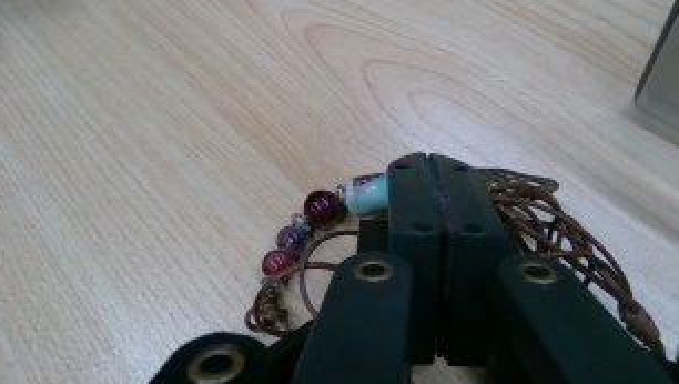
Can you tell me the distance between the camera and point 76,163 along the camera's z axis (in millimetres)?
162

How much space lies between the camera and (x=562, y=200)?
0.391ft

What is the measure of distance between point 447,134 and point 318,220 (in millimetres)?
46

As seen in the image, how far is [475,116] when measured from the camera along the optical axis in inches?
5.54

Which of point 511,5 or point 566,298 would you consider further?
point 511,5

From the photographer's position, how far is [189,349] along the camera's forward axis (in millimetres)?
63

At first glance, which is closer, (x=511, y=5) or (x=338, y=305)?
(x=338, y=305)

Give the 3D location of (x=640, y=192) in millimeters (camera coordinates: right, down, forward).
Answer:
(79, 0, 119)

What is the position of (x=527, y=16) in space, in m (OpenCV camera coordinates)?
(0.065, -0.060, 0.158)

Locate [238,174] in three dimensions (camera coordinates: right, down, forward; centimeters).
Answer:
(-2.9, -0.5, 14.7)

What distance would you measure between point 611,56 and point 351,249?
0.335 feet

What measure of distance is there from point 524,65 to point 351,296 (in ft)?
0.372

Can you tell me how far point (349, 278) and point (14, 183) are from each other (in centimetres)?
14.0

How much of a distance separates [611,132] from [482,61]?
0.150ft

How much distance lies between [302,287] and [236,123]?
0.062m

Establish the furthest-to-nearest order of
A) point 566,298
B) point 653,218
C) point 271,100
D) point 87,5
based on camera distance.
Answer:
point 87,5
point 271,100
point 653,218
point 566,298

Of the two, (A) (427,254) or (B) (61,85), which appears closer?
(A) (427,254)

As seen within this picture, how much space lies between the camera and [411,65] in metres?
0.156

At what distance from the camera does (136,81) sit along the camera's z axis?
6.98 inches

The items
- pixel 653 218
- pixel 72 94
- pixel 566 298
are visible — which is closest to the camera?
pixel 566 298

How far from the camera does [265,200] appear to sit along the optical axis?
0.459ft

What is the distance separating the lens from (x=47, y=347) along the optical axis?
0.426 feet

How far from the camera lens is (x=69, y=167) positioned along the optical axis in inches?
6.35
